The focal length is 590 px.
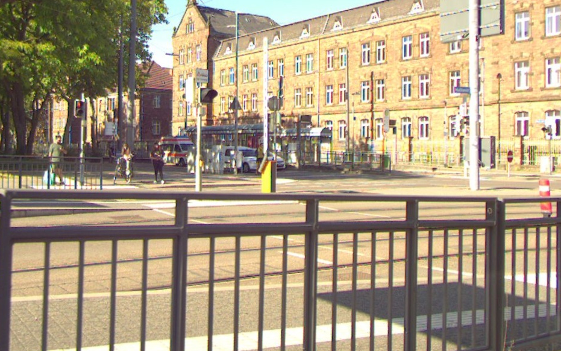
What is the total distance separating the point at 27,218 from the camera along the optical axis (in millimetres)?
10197

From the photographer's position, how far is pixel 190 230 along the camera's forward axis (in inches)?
381

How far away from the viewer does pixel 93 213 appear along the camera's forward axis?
11209mm

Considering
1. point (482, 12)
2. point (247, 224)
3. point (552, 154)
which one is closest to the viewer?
point (247, 224)

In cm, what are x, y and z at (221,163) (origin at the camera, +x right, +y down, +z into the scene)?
(-326, -60, 3246)

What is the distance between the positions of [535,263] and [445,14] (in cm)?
1496

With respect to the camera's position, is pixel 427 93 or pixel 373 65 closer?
pixel 427 93

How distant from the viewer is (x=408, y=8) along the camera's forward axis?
59617 mm

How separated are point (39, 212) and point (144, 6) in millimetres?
35783

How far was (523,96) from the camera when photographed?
5071 centimetres

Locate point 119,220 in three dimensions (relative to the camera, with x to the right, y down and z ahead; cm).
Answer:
(-293, 80, 1058)

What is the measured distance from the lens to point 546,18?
54167 millimetres

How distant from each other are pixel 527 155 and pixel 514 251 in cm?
4290

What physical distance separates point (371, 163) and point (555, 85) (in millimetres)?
18907

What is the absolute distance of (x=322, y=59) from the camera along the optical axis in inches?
2687

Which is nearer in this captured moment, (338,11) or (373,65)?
(373,65)

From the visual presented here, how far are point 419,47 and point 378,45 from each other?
14.0 feet

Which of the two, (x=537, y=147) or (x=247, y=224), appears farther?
(x=537, y=147)

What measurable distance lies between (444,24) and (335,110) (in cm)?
4572

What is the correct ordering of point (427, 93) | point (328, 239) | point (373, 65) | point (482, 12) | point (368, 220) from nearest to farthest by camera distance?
point (328, 239), point (368, 220), point (482, 12), point (427, 93), point (373, 65)

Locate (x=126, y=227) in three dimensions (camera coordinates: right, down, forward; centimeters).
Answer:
(-260, 86, 987)

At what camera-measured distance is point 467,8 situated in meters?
20.3

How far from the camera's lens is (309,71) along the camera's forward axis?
69863 millimetres
